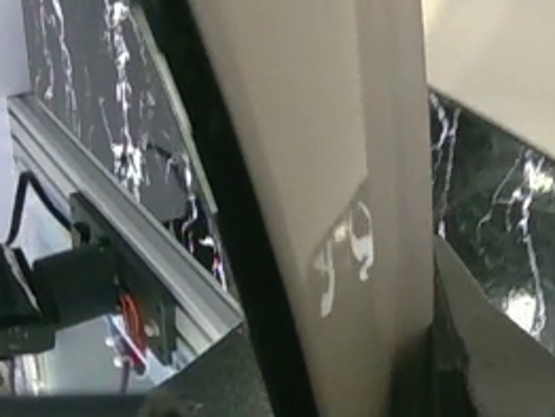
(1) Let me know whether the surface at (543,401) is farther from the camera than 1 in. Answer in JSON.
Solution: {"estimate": true}
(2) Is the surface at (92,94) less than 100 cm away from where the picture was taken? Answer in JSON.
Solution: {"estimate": true}
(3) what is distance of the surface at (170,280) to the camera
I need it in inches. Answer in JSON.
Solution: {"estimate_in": 25.6}
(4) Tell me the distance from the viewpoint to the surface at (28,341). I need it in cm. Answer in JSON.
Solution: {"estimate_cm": 67.7}
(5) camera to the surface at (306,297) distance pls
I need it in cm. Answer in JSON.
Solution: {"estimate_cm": 7.3}
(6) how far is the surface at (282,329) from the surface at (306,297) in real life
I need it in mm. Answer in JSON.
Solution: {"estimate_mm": 4}
